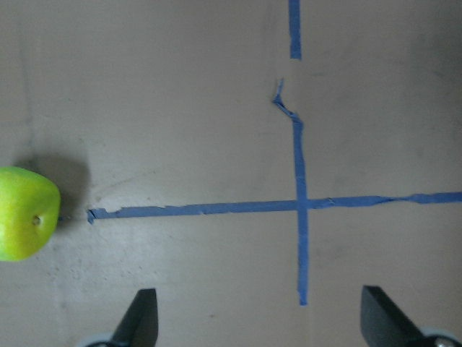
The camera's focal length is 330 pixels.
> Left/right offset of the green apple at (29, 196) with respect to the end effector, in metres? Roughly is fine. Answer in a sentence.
The horizontal offset in the image from the tool tip to the green apple at (29, 196) is 0.18 metres left.
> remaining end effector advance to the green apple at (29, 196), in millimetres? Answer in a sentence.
Measured along the approach axis, the fingertips are short of the green apple at (29, 196) by 116 millimetres.
